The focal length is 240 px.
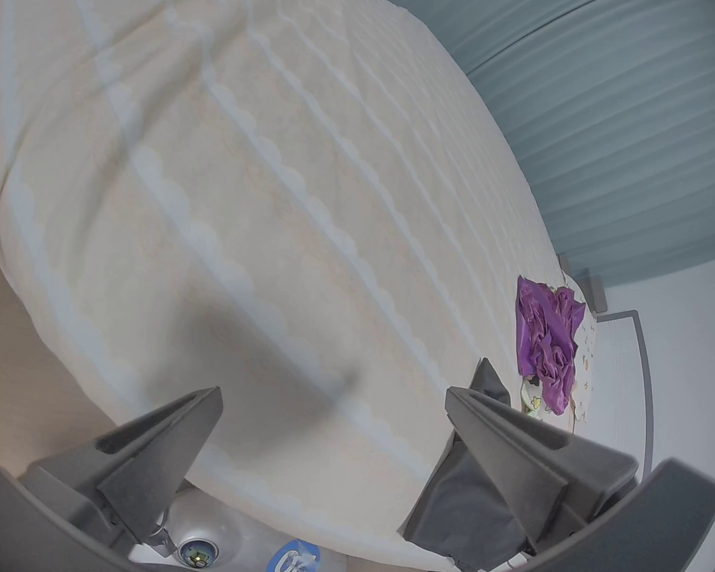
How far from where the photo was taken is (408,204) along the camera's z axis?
0.785ft

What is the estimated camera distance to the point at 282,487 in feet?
0.375

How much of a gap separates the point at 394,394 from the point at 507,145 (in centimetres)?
125.6

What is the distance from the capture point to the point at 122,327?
0.080m

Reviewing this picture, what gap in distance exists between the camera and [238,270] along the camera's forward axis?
12.2 centimetres

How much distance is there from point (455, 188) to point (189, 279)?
35.1 centimetres

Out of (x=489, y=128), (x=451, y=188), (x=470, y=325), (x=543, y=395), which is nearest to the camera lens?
(x=470, y=325)

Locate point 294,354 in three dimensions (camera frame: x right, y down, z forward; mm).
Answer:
(-35, 40, 135)

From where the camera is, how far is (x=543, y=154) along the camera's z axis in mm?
1120

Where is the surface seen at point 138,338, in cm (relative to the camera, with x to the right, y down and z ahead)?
(-9.8, 2.5, 8.4)

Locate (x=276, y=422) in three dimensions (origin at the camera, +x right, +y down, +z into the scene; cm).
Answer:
(-4.3, 7.6, 12.0)

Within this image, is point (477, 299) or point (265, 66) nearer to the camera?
point (265, 66)

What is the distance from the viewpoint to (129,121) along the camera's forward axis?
0.083 m

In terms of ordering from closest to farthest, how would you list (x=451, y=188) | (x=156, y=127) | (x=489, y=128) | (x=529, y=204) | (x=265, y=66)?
(x=156, y=127)
(x=265, y=66)
(x=451, y=188)
(x=489, y=128)
(x=529, y=204)

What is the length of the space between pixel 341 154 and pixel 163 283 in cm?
16.7

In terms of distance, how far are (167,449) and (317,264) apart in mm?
125

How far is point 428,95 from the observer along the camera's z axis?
376mm

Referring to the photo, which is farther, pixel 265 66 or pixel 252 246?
pixel 265 66

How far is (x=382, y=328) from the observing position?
0.601 feet

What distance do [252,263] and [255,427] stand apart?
8.9 cm

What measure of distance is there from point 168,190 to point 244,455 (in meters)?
0.147

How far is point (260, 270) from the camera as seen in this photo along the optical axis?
0.427ft

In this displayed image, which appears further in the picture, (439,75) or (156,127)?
(439,75)
